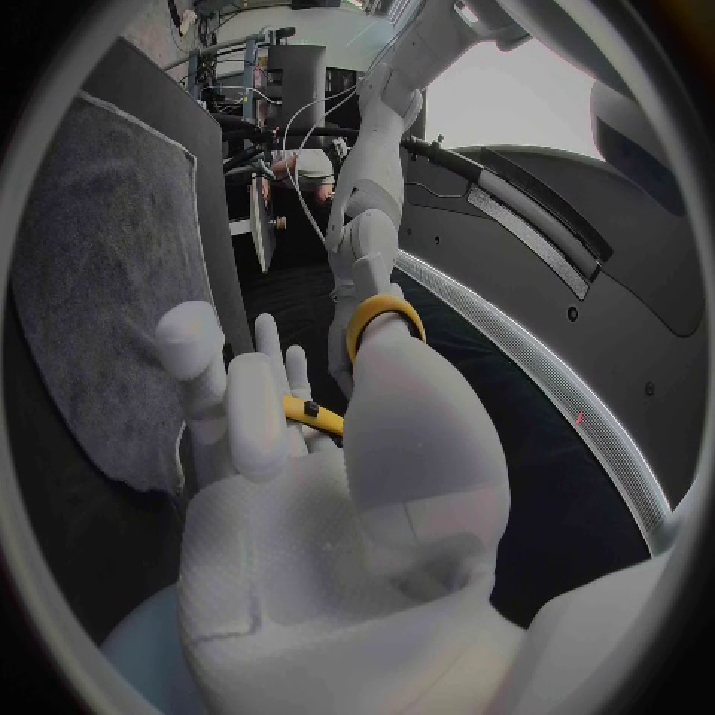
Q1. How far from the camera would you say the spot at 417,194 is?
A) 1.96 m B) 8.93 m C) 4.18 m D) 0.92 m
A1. A

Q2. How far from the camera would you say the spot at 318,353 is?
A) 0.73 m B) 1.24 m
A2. B

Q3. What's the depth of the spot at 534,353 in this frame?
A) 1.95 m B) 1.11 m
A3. B

